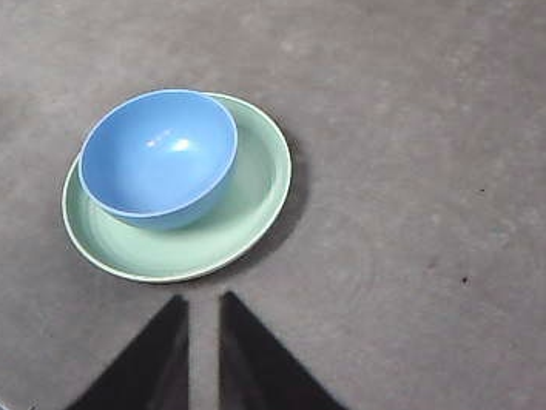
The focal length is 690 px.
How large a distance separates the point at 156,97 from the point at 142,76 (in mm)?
110

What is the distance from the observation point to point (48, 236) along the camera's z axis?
596 mm

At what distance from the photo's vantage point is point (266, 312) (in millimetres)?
527

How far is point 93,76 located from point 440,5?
35.6 cm

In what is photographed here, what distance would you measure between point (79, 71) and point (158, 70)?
0.290ft

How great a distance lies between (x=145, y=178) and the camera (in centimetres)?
59.8

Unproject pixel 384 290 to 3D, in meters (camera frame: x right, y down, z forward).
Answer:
(0.080, 0.062, 0.525)

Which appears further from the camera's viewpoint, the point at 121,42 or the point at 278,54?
the point at 121,42

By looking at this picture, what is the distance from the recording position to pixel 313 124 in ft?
2.05

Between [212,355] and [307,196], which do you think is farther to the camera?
[307,196]

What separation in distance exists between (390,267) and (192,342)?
0.518 ft

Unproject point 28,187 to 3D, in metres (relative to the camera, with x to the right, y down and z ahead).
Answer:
(-0.227, -0.016, 0.630)

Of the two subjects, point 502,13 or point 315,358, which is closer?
point 315,358

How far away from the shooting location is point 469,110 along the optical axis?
610 millimetres

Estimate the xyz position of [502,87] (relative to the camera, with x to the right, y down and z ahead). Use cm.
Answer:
(19.6, -10.3, 62.0)

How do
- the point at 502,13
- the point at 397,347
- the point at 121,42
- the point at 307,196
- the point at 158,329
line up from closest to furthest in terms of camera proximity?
the point at 158,329 → the point at 397,347 → the point at 307,196 → the point at 502,13 → the point at 121,42

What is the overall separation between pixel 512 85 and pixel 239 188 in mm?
253

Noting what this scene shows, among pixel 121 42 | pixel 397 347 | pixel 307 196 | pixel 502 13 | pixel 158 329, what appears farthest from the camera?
pixel 121 42

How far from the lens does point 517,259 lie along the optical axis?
1.726 feet

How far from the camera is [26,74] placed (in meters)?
0.72

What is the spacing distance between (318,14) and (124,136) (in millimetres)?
248

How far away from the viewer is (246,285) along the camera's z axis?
0.54m

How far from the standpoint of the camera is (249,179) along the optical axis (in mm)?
581
